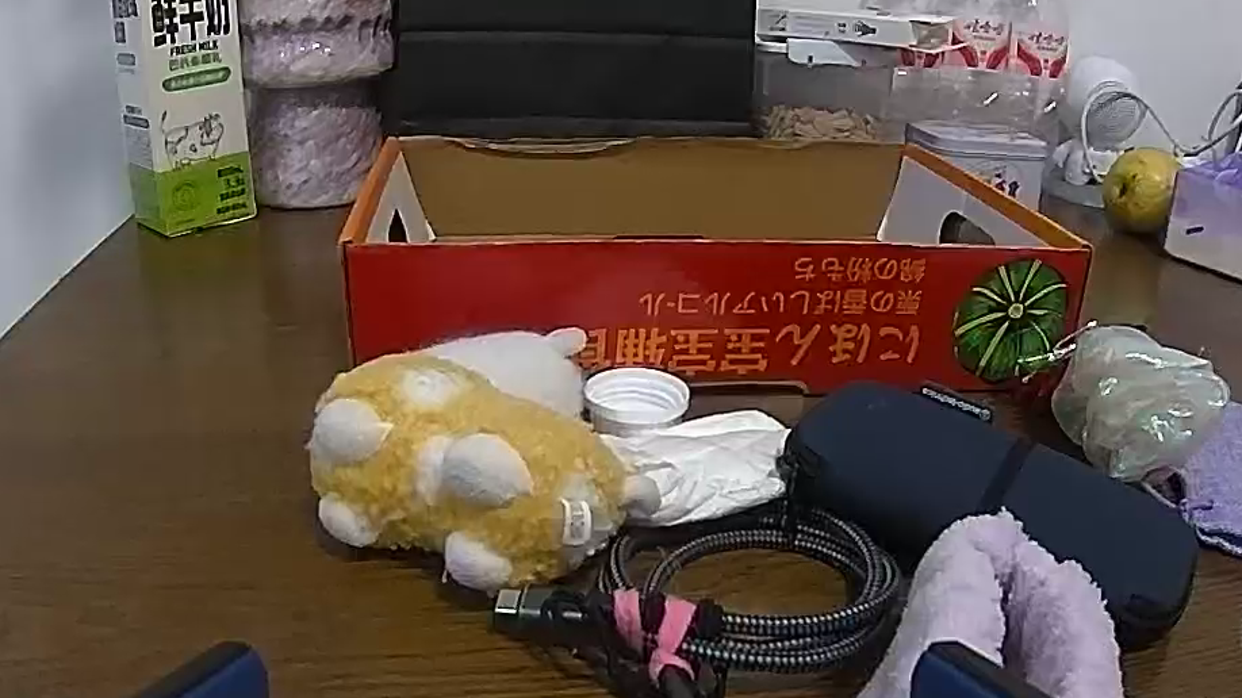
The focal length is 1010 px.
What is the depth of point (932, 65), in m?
0.759
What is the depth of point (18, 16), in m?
0.713
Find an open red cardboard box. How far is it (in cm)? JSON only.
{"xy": [705, 311], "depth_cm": 40.5}
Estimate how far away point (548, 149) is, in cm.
59.3
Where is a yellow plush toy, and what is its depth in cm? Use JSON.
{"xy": [459, 470], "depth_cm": 27.1}
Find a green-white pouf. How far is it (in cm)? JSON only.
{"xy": [1137, 392], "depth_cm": 33.9}
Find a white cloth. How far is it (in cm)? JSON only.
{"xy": [716, 470], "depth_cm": 32.9}
